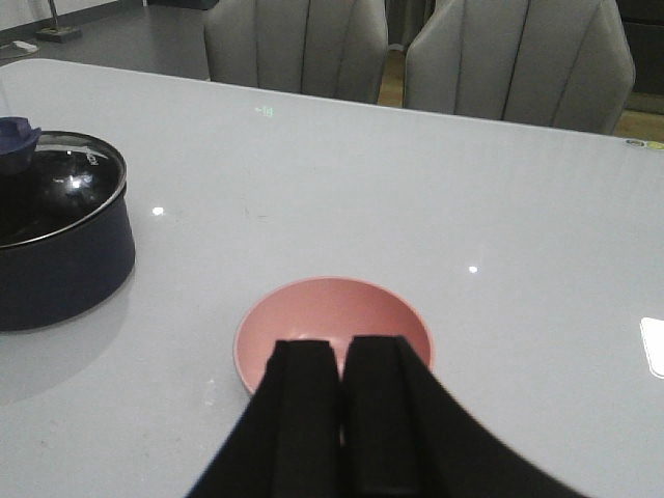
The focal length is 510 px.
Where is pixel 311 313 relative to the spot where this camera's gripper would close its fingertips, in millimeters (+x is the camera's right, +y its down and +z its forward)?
(-17, 29, 288)

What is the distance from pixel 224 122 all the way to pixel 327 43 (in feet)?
2.010

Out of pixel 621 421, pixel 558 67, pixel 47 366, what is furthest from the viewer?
pixel 558 67

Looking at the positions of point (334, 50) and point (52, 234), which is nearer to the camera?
point (52, 234)

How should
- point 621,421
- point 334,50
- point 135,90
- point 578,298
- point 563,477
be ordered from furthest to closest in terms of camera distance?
point 334,50 > point 135,90 > point 578,298 > point 621,421 > point 563,477

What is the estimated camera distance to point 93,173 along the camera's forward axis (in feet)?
1.465

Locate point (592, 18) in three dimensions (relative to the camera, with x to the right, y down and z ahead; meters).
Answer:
(0.554, -0.459, 1.081)

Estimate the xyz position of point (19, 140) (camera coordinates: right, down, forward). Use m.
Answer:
(-0.248, -0.077, 0.413)

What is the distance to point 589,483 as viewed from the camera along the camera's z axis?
13.05 inches

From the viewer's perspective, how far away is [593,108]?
1.081 meters

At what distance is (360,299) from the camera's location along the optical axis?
40.1 cm

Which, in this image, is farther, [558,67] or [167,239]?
[558,67]

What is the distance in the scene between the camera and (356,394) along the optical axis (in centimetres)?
8.9

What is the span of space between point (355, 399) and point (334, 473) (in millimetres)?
17

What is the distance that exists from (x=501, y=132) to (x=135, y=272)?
1.907 feet

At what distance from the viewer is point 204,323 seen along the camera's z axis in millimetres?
439

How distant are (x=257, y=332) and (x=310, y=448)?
0.309 metres

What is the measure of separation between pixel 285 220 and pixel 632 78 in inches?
33.08

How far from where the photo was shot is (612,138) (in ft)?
2.583

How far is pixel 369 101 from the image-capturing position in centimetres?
124.3

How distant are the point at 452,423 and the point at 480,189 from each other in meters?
0.601

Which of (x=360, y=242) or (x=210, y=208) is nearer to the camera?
(x=360, y=242)

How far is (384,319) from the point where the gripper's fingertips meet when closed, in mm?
279

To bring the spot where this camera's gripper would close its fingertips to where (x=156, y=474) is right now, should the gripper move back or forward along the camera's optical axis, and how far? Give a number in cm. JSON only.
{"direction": "forward", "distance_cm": 21.2}

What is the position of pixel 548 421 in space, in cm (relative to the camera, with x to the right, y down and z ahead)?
(15.7, 13.2, 36.9)

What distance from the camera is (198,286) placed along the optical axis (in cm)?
47.8

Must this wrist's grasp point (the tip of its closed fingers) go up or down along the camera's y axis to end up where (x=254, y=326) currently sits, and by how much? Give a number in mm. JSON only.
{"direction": "down", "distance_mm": 34}
